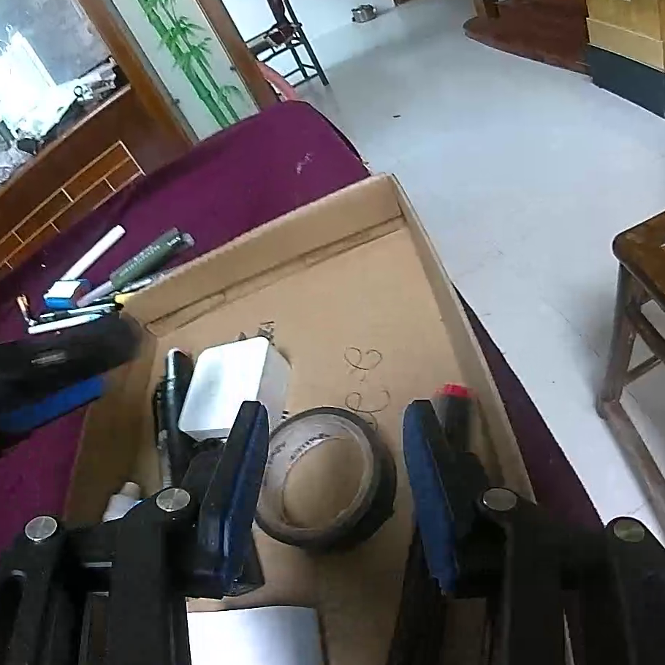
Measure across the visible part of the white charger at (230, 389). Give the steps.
Actual size ≈ 5.4 cm
Edges: (184, 401), (288, 375)
Size in the image = √((288 − 184)² + (401 − 375)²) = 107 px
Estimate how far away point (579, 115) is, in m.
1.534
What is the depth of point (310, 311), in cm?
25.2
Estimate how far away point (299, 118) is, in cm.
49.1
